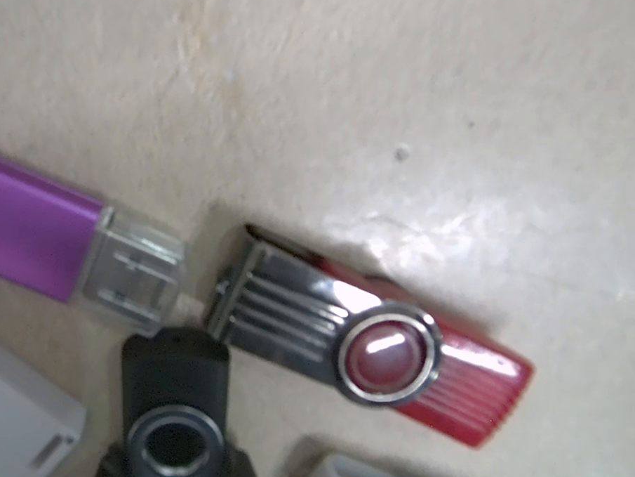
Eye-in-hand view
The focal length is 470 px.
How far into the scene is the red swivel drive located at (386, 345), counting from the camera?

About 82mm.

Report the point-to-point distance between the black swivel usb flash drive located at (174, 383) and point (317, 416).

Approximately 30mm.

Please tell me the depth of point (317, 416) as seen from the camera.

The depth is 93mm.

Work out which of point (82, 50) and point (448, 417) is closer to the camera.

Point (82, 50) is closer.

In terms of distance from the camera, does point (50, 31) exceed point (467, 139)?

No

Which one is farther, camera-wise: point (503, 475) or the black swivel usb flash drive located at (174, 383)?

Point (503, 475).

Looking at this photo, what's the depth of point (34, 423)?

Maybe 73mm.

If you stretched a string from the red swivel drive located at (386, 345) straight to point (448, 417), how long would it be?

Around 18mm, point to point.

